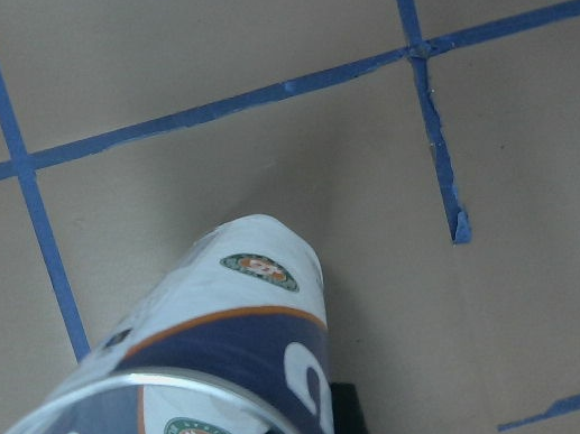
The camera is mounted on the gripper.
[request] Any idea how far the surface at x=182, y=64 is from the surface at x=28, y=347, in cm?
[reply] 19.9 centimetres.
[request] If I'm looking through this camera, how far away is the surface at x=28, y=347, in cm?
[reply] 32.0 centimetres.
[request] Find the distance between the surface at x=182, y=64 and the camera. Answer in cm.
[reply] 30.8 centimetres.
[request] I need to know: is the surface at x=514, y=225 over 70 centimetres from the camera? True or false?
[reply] False.
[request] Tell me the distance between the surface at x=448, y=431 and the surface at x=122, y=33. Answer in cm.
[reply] 31.8 centimetres.
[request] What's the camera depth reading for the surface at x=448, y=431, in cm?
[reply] 33.2 centimetres.
